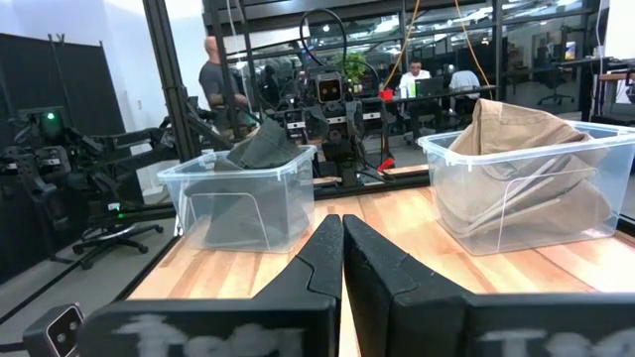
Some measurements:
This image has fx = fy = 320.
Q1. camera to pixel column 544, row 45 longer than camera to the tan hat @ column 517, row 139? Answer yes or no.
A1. yes

